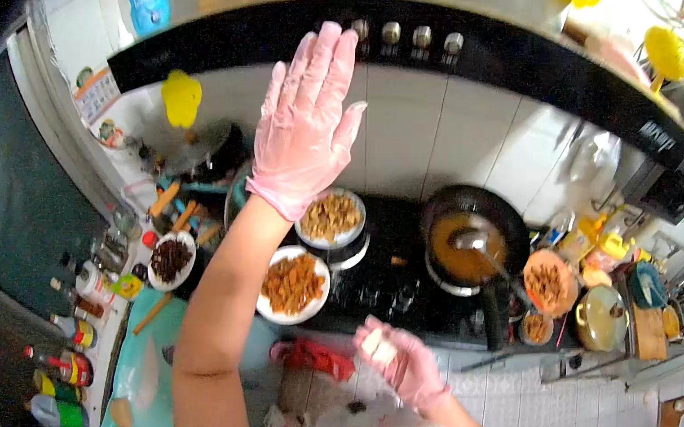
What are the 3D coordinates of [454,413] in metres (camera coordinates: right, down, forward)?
(0.159, 0.291, 0.301)

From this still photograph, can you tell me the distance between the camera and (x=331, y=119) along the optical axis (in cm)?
23.1

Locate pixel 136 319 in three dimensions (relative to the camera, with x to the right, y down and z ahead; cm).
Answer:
(-75.0, 34.3, 73.3)

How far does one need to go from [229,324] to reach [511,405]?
1.675 m

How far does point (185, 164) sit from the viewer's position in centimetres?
73.3

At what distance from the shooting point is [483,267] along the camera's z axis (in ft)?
2.304

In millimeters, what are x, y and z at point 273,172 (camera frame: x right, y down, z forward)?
(-62, -38, 242)

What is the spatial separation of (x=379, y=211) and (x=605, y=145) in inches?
29.23

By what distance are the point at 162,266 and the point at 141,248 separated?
0.141 metres

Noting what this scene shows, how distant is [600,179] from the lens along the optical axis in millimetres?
577

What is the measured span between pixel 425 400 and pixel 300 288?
1.530 feet

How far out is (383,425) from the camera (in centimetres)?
31.3

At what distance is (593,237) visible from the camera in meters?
0.707

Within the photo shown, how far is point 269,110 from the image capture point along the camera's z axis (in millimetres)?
241

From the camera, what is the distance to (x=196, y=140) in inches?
28.55

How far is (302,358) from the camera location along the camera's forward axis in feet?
3.497
